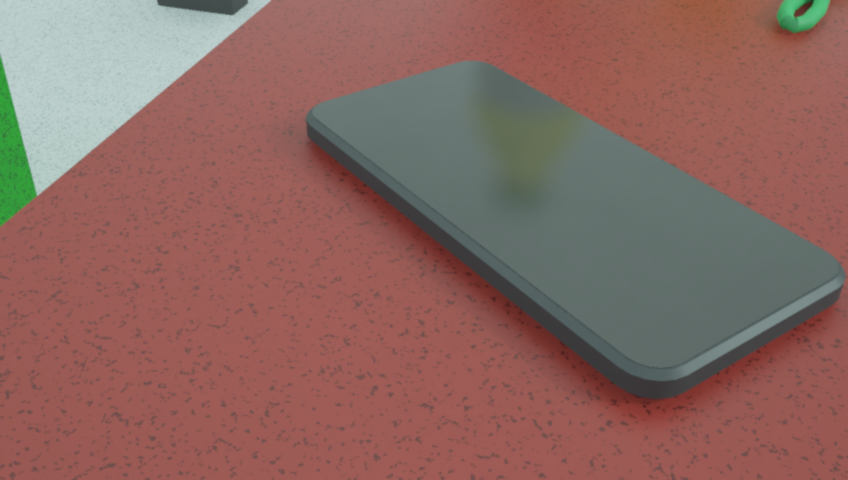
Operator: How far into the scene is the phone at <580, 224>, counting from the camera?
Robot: 234 mm
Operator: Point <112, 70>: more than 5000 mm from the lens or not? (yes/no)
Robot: no
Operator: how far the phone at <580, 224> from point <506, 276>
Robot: 28 mm
